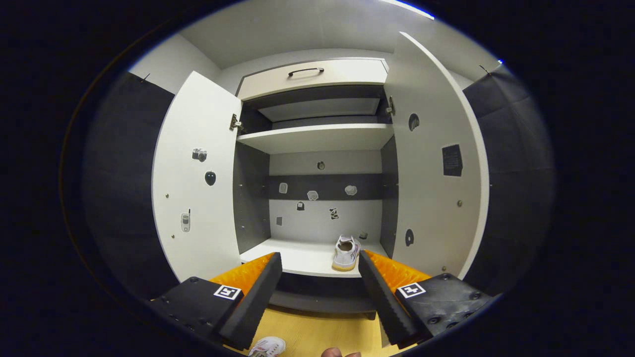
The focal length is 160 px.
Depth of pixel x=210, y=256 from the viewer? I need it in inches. 12.0 inches
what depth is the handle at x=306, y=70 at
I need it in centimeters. 39.8 centimeters
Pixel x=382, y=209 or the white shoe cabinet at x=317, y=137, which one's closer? the white shoe cabinet at x=317, y=137
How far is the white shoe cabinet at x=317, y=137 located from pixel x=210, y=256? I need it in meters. 0.499 meters
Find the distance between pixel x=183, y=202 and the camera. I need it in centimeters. 25.1 centimeters
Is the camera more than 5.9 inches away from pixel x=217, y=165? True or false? true
